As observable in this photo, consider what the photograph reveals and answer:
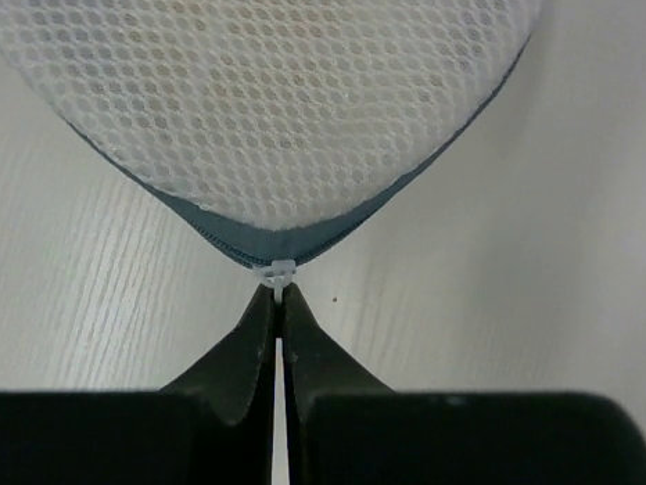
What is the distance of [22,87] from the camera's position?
243 mm

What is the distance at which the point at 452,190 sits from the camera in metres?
0.254

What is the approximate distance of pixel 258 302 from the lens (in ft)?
0.419

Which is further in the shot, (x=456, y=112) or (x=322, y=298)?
(x=322, y=298)

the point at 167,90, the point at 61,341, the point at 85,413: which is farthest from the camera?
the point at 61,341

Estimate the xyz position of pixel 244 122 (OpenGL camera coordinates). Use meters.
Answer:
(-0.018, 0.027, -0.121)

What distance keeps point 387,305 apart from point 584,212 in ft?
0.329

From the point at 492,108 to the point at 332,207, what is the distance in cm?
16.2

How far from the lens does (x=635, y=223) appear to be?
258 millimetres

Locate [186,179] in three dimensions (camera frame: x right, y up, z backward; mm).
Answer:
(-30, 14, -118)

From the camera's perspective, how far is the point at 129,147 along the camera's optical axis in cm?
11.5

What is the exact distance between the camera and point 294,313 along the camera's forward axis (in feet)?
0.388

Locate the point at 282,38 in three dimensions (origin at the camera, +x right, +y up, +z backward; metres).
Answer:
(-0.010, 0.048, -0.124)

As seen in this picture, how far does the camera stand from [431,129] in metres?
0.127

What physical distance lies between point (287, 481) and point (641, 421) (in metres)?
0.256

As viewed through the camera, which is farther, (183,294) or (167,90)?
(183,294)

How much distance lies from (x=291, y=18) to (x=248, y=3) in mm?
11

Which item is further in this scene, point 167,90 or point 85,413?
point 167,90

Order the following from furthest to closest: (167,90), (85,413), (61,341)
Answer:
(61,341), (167,90), (85,413)

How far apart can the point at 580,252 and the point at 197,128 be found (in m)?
0.202

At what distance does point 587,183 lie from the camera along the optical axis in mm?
257

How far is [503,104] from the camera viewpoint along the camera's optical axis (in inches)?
10.07

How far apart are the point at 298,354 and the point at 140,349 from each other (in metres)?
0.172
